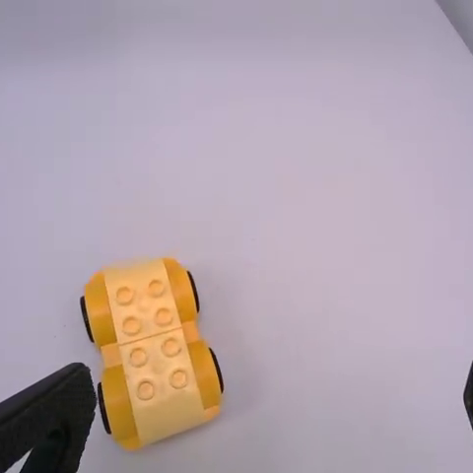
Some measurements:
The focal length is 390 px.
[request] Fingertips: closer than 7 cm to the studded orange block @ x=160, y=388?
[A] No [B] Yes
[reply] [A] No
